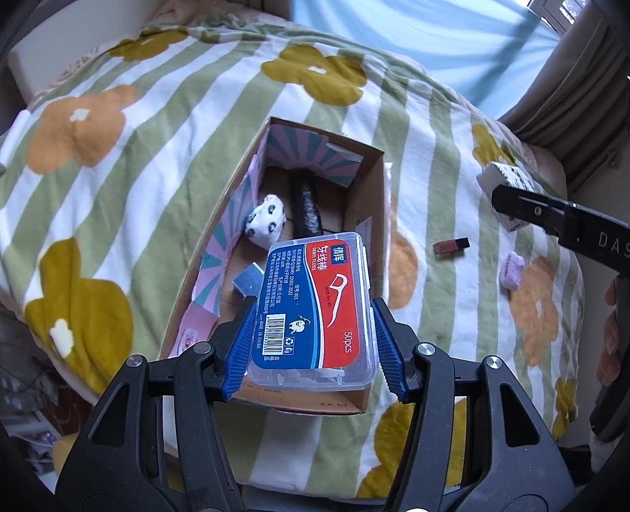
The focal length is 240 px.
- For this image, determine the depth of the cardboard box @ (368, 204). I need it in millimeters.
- 301 millimetres.
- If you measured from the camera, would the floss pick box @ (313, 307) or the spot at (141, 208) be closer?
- The floss pick box @ (313, 307).
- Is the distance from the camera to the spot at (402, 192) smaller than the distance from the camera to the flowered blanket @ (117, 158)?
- Nope.
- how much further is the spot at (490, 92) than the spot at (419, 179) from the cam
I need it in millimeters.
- 286 millimetres.
